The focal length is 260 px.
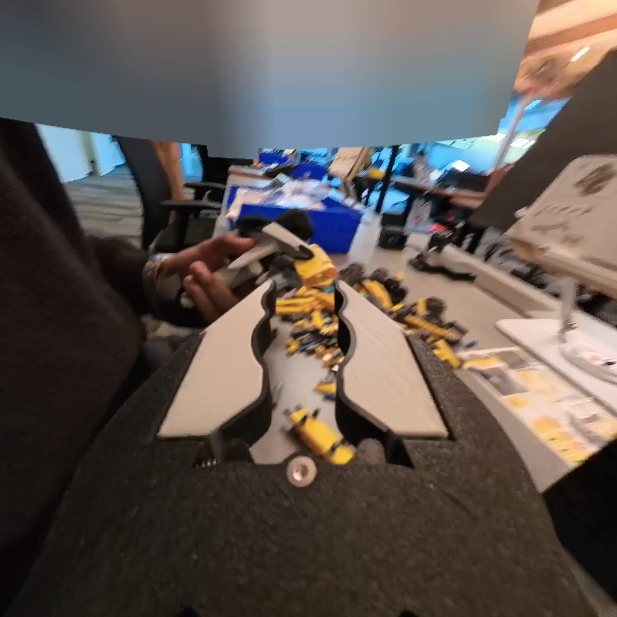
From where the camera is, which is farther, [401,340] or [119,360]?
[119,360]

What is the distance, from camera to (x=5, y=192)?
6.39 inches

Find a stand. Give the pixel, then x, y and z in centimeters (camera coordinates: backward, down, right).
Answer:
[567,233], at (-34.3, -9.9, 34.3)

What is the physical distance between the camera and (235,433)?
0.065 m

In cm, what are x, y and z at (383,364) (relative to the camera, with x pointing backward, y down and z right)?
(-8.3, 1.8, 2.4)

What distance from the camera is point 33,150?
0.199m

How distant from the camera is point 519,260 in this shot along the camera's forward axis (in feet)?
11.770

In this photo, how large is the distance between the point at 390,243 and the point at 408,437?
734 mm

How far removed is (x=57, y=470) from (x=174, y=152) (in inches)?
77.90

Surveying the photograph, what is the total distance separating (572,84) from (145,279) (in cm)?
779.1

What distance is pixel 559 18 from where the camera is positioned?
387.2cm

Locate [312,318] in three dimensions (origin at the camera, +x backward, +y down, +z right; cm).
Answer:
(-37.0, 1.4, 0.5)

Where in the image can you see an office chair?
[160,200]

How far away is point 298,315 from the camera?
14.53 inches

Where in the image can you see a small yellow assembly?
(317,434)

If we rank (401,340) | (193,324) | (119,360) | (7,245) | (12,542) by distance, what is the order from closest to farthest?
(401,340)
(12,542)
(7,245)
(119,360)
(193,324)

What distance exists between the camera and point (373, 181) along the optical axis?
177.48 inches

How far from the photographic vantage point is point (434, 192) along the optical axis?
2.507m

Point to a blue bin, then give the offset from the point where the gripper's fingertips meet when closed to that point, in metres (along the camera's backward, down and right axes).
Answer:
(320,217), offset (-0.413, -0.185, 0.026)

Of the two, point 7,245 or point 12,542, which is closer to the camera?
point 12,542

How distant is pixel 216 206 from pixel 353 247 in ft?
2.101

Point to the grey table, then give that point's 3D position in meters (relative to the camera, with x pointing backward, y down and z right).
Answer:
(467,300), at (-0.519, -0.016, 0.319)
